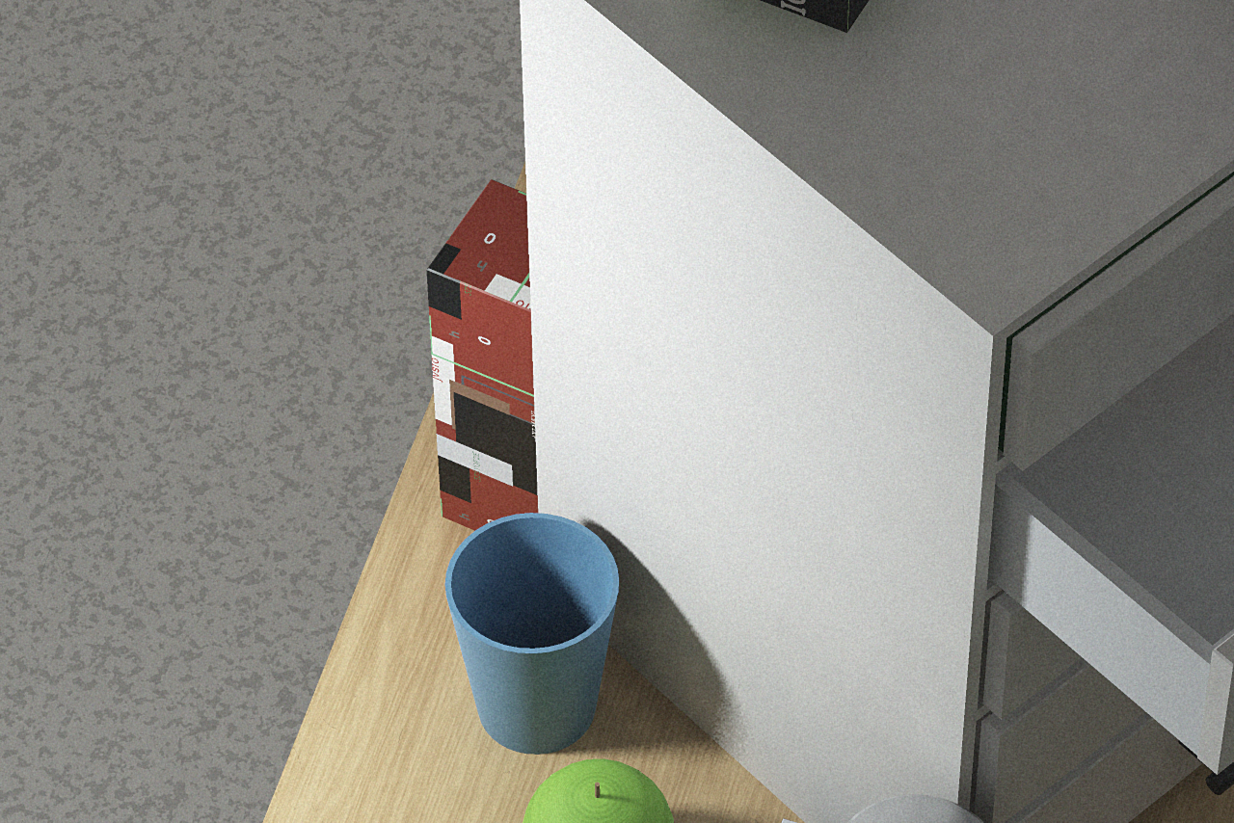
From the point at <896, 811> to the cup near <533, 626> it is 0.28 metres.
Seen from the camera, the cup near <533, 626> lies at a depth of 2.61 metres.
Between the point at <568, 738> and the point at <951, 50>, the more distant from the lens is the point at <568, 738>.
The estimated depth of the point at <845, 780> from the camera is 2.51 metres.
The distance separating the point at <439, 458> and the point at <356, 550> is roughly 1.10 metres.
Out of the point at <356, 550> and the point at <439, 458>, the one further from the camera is the point at <356, 550>.
